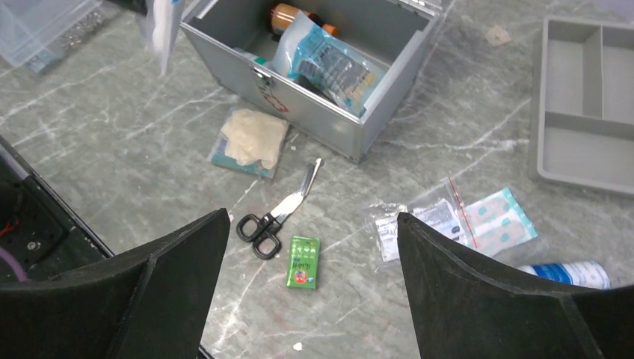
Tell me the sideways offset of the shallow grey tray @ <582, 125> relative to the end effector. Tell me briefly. 33.2 centimeters right or so.
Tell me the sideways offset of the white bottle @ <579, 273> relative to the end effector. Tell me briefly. 27.9 centimeters right or so.
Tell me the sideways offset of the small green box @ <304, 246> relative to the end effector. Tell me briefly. 1.6 centimeters left or so.
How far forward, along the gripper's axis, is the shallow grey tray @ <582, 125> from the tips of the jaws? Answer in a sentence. It's 23.2 centimeters.
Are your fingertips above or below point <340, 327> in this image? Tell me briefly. In the image, the fingertips are above point <340, 327>.
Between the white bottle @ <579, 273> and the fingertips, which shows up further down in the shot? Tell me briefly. In the shot, the white bottle @ <579, 273> appears further down.
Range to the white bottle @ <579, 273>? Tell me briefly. Close to 34.1 centimeters.
